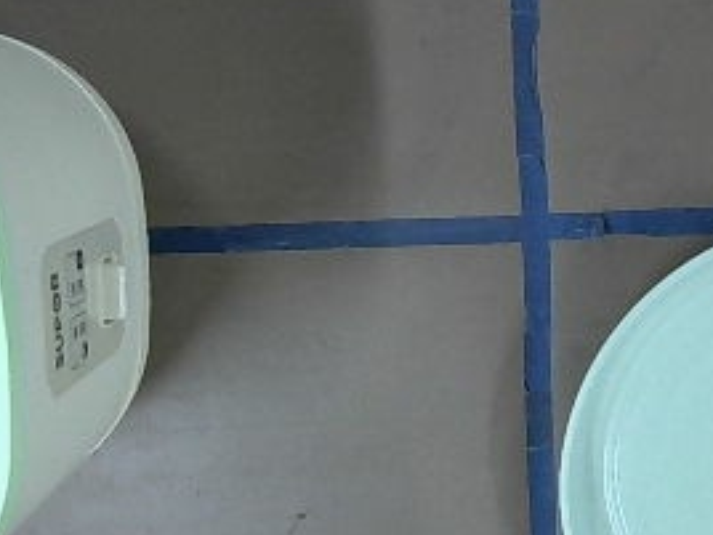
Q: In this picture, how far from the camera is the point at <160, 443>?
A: 48.5 cm
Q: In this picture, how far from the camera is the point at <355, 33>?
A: 44.5 cm
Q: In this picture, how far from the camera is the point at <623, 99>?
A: 43.5 cm
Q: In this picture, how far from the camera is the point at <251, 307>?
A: 47.0 cm
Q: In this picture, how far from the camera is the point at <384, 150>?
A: 45.1 cm
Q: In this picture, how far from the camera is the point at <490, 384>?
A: 46.1 cm
